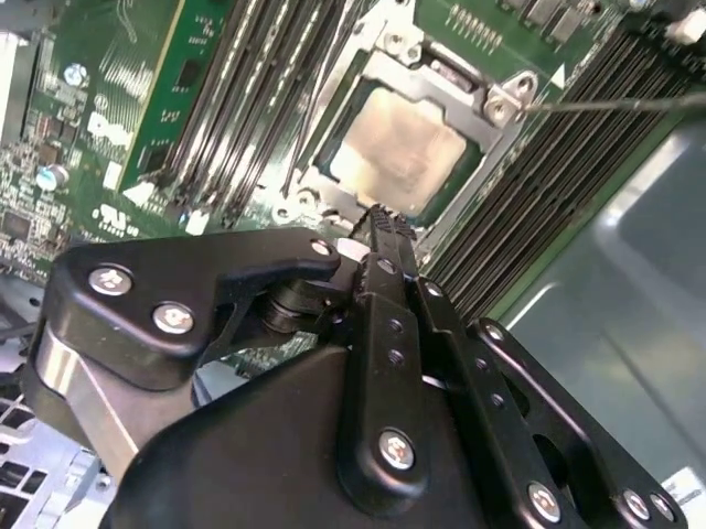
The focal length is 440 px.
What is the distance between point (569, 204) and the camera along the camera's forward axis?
0.615 ft

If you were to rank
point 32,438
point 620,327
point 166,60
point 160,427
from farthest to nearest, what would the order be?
point 32,438
point 620,327
point 166,60
point 160,427

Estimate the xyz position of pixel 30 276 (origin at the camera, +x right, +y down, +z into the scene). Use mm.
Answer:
(-154, 7, 209)

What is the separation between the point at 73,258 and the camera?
0.069 metres

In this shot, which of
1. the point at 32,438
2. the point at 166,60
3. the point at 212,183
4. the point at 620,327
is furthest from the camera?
the point at 32,438

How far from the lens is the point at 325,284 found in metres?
0.109

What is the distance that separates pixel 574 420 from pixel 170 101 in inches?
5.96

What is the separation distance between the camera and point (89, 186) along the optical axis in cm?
18.6

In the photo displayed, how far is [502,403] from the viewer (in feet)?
0.276

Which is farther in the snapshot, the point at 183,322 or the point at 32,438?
the point at 32,438

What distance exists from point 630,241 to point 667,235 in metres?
0.015

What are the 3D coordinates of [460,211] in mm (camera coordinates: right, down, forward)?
(47, -22, 188)

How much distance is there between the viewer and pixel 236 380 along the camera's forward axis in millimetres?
255

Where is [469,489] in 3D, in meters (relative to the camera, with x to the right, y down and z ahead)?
(0.019, 0.037, 0.070)

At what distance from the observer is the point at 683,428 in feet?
0.407

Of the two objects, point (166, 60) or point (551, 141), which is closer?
point (166, 60)

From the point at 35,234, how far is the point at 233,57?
124 millimetres

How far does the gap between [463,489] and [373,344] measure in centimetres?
2.8

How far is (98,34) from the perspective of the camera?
15.7 centimetres

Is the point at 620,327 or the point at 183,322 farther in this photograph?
the point at 620,327

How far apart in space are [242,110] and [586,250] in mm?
156

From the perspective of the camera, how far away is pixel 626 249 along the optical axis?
0.173 meters
